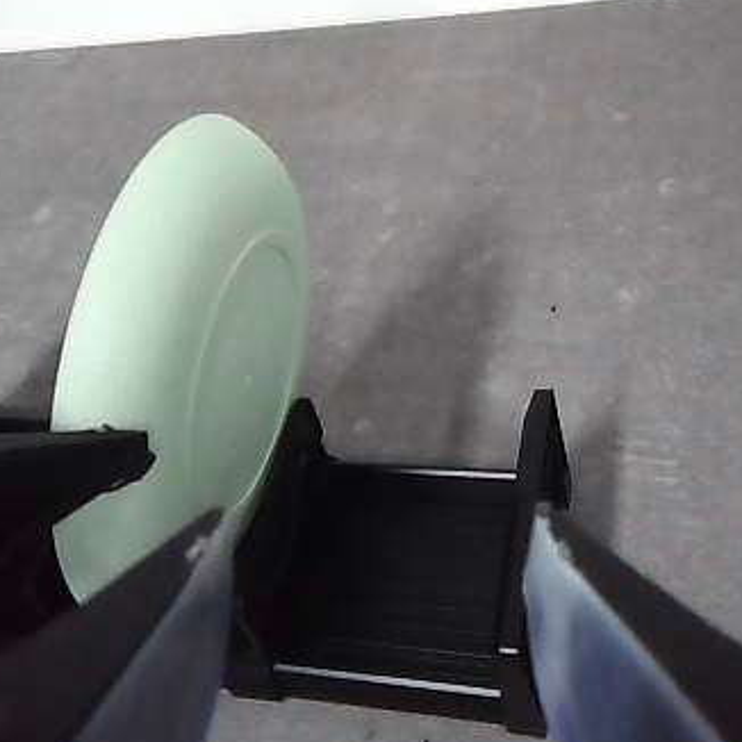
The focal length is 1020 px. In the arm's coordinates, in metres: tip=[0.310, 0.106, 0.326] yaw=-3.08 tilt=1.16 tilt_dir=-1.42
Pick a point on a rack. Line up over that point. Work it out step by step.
Rack: pixel (410, 579)
Spot straight below the gripper: below the image
Gap right in the image ≈ -0.043 m
Gap up in the image ≈ 0.176 m
Image right, in the arm's axes = (cos(yaw), sin(yaw)) = (cos(-3.08), sin(-3.08)) = (-0.998, -0.062)
Image up, in the arm's axes = (-sin(yaw), cos(yaw)) = (0.062, -0.998)
Move = gap right × image right + gap up × image up = -0.043 × (-0.998, -0.062) + 0.176 × (0.062, -0.998) = (0.054, -0.173) m
Target = tip + move = (0.310, 0.106) + (0.054, -0.173) = (0.364, -0.067) m
Distance to move = √(0.054² + (-0.173)²) = 0.181 m
Lined up already (within 0.02 m)? 0.181 ≥ 0.02, so no
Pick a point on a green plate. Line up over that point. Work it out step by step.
Green plate: pixel (185, 385)
Spot straight below the gripper: below the image
Gap right in the image ≈ -0.090 m
Gap up in the image ≈ 0.152 m
Image right, in the arm's axes = (cos(yaw), sin(yaw)) = (cos(-3.08), sin(-3.08)) = (-0.998, -0.062)
Image up, in the arm's axes = (-sin(yaw), cos(yaw)) = (0.062, -0.998)
Move = gap right × image right + gap up × image up = -0.090 × (-0.998, -0.062) + 0.152 × (0.062, -0.998) = (0.099, -0.146) m
Target = tip + move = (0.310, 0.106) + (0.099, -0.146) = (0.409, -0.040) m
Distance to move = √(0.099² + (-0.146)²) = 0.176 m
Lined up already (within 0.02 m)? 0.176 ≥ 0.02, so no
